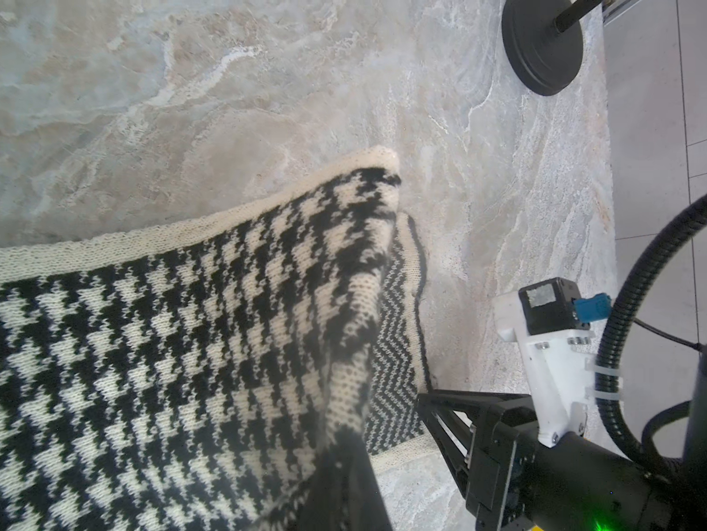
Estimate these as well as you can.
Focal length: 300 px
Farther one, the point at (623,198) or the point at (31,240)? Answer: The point at (623,198)
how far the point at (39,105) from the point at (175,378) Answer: 177 mm
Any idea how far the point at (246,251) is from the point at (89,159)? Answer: 109 mm
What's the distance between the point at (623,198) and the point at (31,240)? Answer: 589 mm
